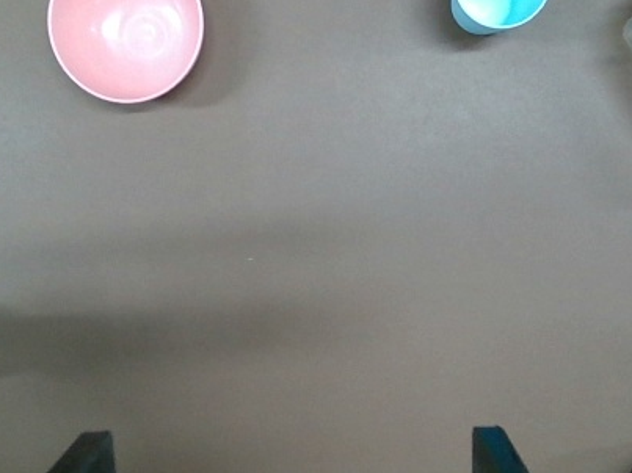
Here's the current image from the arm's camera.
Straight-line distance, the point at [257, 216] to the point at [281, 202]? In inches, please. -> Best guess: 1.0 inches.
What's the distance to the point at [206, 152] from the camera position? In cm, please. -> Around 58.0 centimetres.
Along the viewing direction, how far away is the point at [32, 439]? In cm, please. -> Approximately 63.7 centimetres.
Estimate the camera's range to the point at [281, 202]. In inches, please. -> It's roughly 22.9 inches from the lens.
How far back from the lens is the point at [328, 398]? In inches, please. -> It's roughly 23.9 inches from the lens.
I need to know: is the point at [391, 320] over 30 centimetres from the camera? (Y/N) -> Y.
